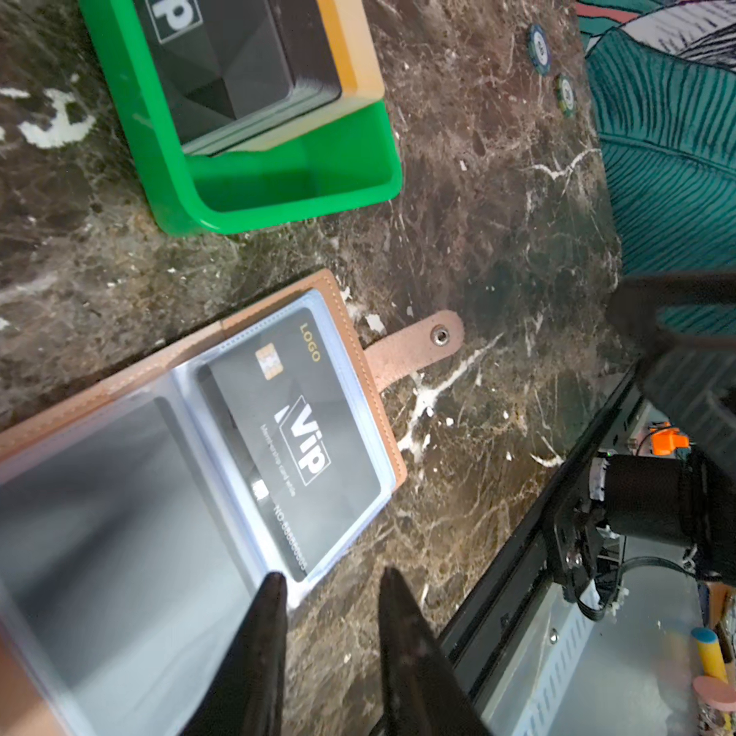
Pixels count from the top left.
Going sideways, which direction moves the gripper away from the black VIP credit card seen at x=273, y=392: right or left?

right

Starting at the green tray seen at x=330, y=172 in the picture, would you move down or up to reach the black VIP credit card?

down

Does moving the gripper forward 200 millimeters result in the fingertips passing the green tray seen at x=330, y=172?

yes

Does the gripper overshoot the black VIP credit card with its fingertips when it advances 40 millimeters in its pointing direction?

no

